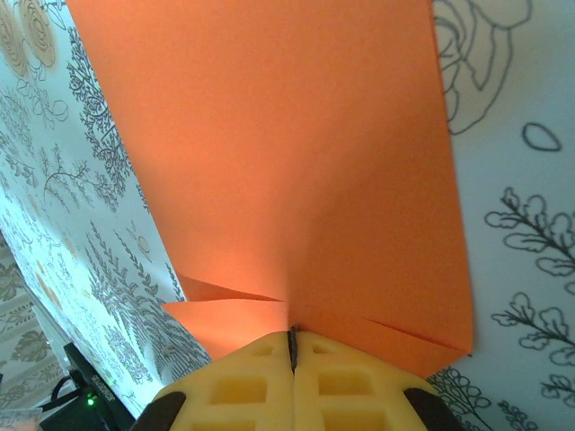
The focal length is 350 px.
Depth estimate for the paper seen at <296, 162>, please. Use centimeters.
around 6.9cm
the spot at pixel <22, 166> vs the spot at pixel <139, 101>, which is further away
the spot at pixel <22, 166>
what depth is the spot at pixel <96, 299> at
Use centimeters.
around 24.0cm
How far does the spot at pixel <468, 269> lie from the point of view of this shot, in centimeters?
around 5.5cm
How much distance lies between the spot at pixel <22, 166> and the paper seen at <296, 162>, point to point, in centimeters?
around 24.9cm
Need depth of the spot at pixel <348, 180> from the camera. Use centimeters.
around 6.3cm
Work out how far the spot at pixel <215, 111> is from the camera's viewpoint. Use centimeters.
around 7.8cm
